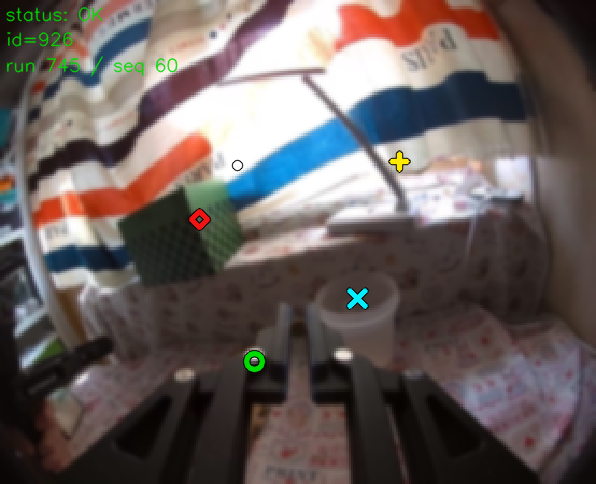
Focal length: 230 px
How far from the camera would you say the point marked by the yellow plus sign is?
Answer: 25.3 centimeters
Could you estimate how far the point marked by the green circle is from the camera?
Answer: 7.2 centimeters
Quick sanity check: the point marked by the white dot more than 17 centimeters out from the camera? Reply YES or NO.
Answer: YES
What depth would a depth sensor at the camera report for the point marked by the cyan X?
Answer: 29.8 centimeters
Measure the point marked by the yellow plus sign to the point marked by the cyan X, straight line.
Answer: 18.9 centimeters
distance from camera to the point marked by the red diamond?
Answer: 29.3 centimeters
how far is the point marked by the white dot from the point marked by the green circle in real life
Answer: 40.3 centimeters
